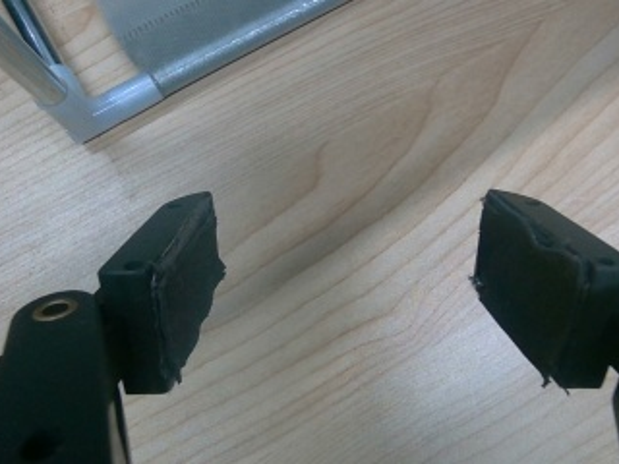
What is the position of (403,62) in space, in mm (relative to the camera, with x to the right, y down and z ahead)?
(38, -69, 170)

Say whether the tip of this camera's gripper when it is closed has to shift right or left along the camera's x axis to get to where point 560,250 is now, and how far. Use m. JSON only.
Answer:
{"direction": "right", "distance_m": 0.039}

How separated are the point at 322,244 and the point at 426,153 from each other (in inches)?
2.16

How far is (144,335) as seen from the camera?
0.07 meters

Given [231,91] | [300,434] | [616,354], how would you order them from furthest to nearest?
[231,91]
[300,434]
[616,354]

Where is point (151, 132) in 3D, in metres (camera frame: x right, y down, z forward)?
(-0.060, -0.038, 0.161)

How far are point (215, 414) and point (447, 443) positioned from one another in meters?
0.08

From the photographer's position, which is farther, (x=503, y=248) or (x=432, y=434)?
(x=432, y=434)

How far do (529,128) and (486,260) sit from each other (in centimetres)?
9.3

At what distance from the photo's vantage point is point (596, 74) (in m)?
0.17

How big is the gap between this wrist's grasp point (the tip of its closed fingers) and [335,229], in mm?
50

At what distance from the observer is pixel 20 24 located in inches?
6.17

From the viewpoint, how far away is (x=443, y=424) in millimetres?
146

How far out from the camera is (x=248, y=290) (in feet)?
0.50

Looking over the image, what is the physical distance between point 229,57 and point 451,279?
0.12 metres

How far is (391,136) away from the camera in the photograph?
0.538 ft

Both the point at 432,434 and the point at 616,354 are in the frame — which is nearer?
the point at 616,354

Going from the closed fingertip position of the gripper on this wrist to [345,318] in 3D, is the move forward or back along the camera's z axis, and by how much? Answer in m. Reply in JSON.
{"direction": "forward", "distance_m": 0.044}

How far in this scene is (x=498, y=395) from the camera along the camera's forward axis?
14.8 cm

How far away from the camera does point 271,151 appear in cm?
16.1

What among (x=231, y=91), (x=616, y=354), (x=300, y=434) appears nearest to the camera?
(x=616, y=354)

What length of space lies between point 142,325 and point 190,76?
114 millimetres

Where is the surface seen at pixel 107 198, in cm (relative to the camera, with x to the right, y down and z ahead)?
(-7.4, -1.2, 15.6)

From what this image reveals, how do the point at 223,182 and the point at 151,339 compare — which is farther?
the point at 223,182

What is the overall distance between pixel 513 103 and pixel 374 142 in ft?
0.20

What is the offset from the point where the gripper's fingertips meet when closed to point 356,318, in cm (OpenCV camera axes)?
(0.9, 3.6, 4.4)

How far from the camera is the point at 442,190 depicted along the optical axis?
0.528 ft
